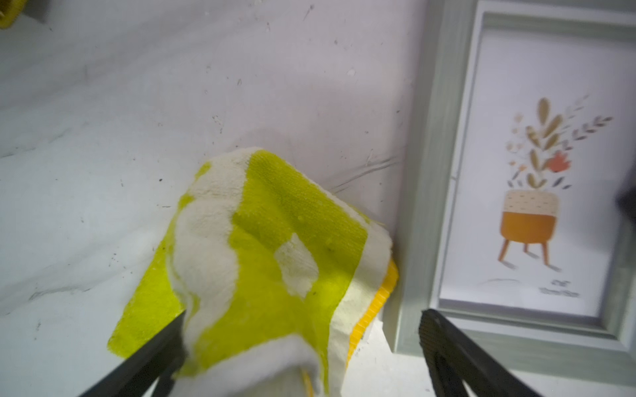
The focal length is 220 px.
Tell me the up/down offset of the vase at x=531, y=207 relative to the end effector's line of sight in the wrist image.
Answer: 2.5 centimetres up
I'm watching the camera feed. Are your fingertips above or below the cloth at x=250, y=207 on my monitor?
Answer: below
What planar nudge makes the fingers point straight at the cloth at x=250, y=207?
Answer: 3.0 centimetres to the left, 3.7 centimetres up
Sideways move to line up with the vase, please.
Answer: 12.3 centimetres to the right
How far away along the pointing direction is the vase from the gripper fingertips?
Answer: 4.8 centimetres
